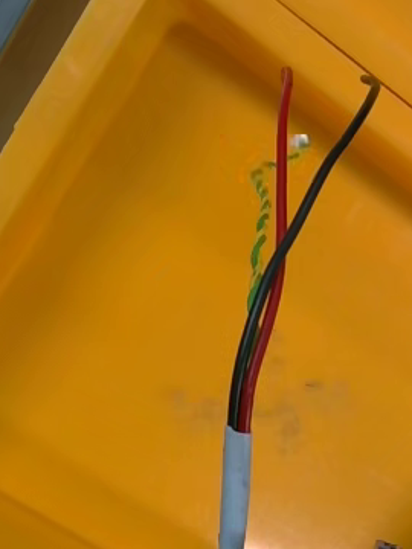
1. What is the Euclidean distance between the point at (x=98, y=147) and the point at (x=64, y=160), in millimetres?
The distance from the point at (x=98, y=147) to the point at (x=64, y=160) is 27 millimetres.
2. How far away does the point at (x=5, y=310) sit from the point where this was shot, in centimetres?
From where the picture was taken, the point at (x=5, y=310) is about 31.5 centimetres away.
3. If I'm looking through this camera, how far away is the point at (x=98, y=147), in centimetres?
In this image, the depth of the point at (x=98, y=147) is roughly 29.2 centimetres.
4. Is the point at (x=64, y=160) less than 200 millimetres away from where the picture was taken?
No.
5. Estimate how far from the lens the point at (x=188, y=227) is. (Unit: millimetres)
Along the camera's viewing axis, the point at (x=188, y=227) is 302 millimetres out.
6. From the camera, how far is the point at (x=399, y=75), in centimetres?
Seen from the camera, the point at (x=399, y=75) lies at a depth of 22.1 centimetres.
